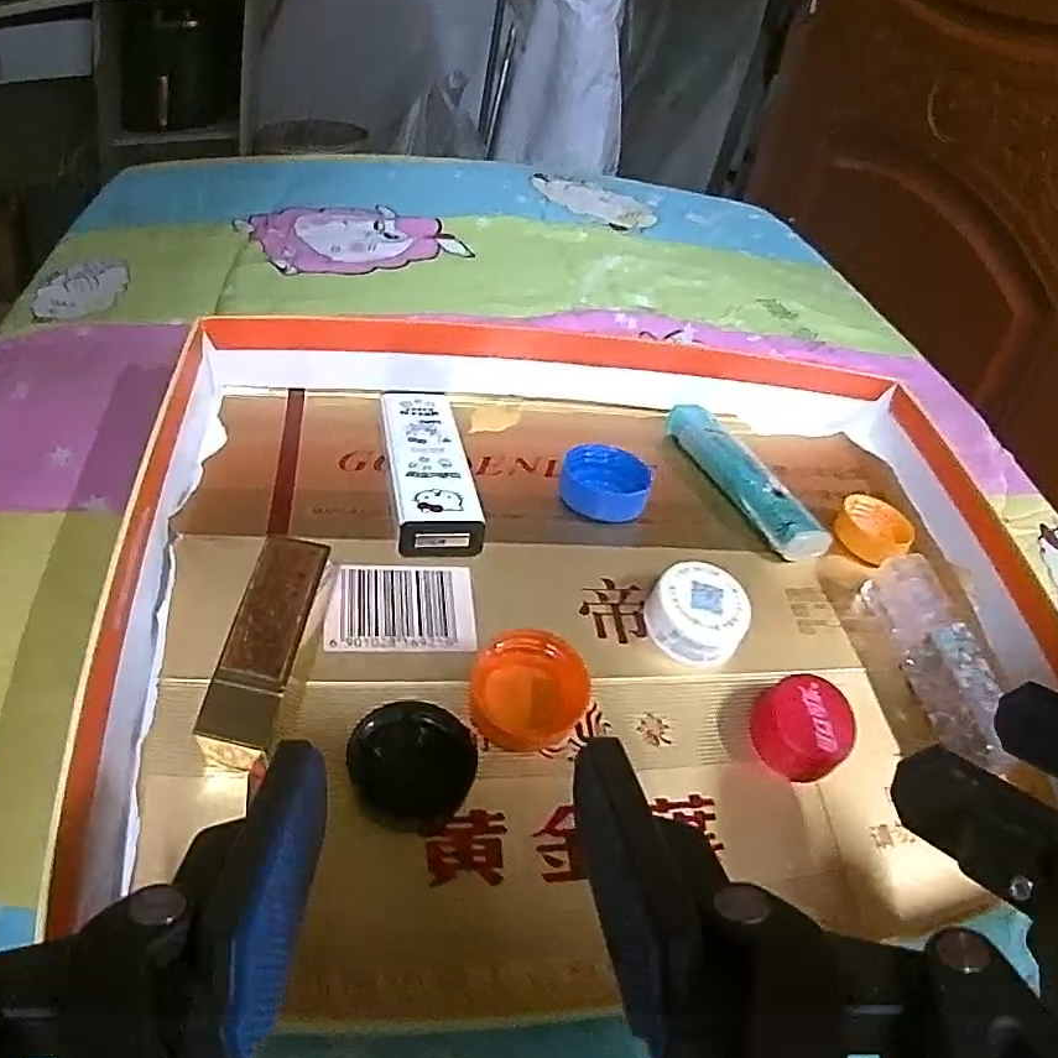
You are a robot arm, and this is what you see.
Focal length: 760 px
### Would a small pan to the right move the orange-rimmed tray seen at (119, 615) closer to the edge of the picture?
Yes.

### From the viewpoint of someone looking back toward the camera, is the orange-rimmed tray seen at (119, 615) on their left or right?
Right.

